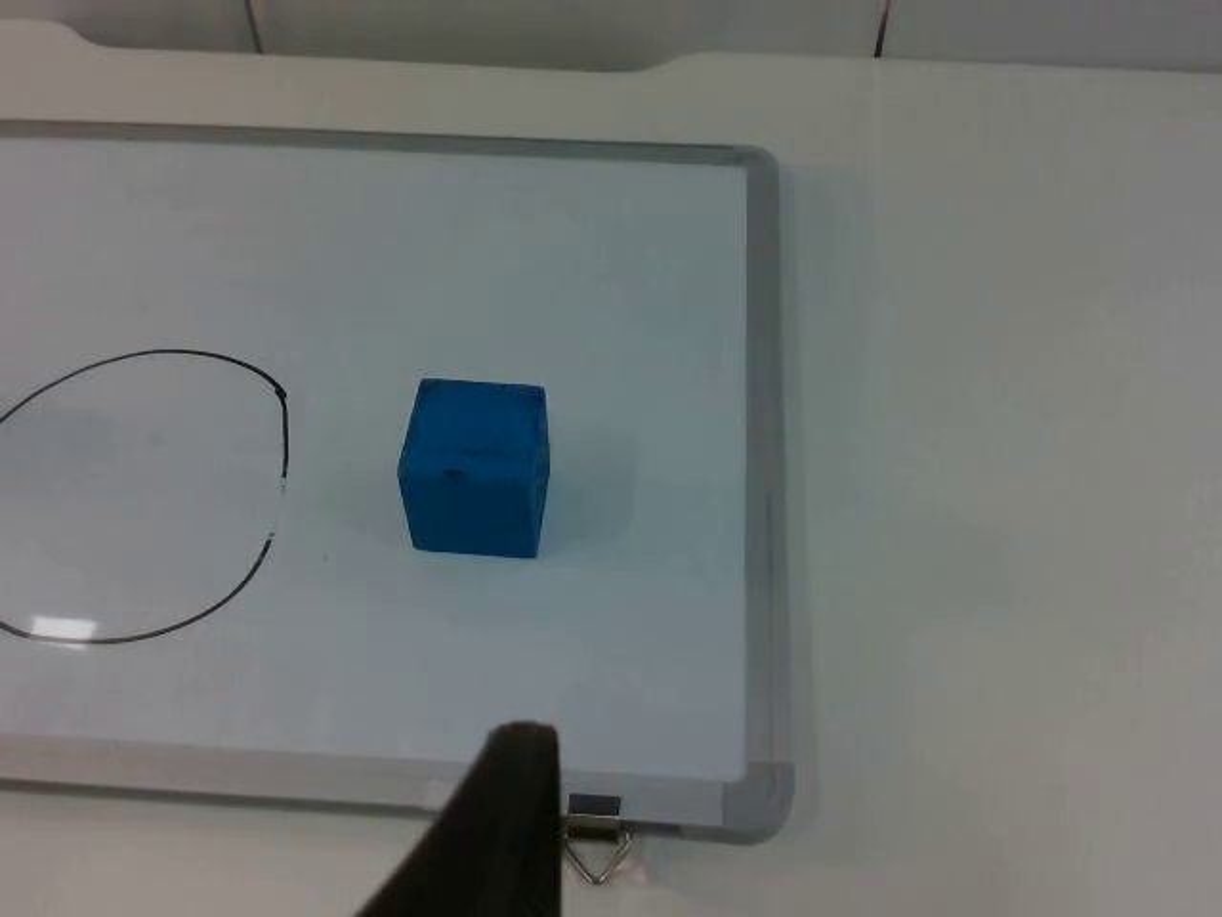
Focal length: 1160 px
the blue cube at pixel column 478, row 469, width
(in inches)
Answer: Roughly 2.3 inches.
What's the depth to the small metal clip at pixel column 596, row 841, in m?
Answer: I'd estimate 0.392 meters.
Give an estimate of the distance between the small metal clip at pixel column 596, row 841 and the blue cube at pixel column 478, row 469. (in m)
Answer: Looks like 0.137 meters.
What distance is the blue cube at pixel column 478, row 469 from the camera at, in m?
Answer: That's 0.424 meters.
